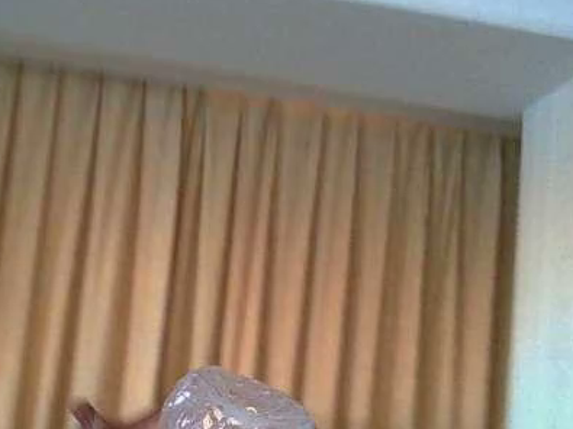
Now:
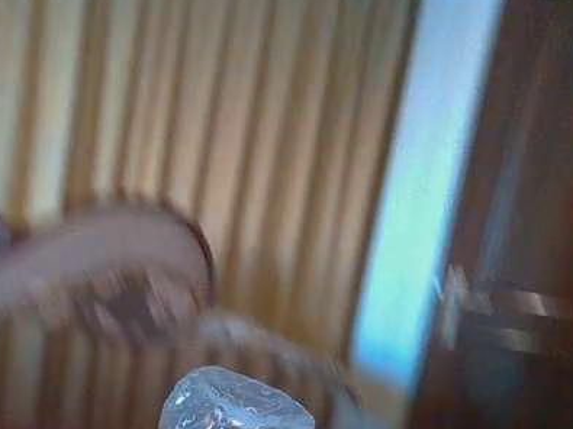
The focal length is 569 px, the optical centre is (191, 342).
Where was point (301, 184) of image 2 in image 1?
[409, 354]
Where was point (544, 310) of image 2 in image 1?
out of view
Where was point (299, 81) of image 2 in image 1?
[395, 251]
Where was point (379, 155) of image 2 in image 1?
[493, 317]
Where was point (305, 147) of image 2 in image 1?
[409, 315]
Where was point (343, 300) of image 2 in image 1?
out of view
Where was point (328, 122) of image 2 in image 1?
[431, 288]
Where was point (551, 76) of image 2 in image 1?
out of view
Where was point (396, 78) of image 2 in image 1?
[500, 239]
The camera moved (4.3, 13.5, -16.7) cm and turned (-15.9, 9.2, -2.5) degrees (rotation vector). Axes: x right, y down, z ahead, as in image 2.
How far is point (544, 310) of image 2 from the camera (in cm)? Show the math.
In image 1: out of view, so can't triangulate
Depth: about 194.5 cm
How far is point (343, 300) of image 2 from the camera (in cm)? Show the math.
In image 1: out of view, so can't triangulate
Depth: about 286.7 cm
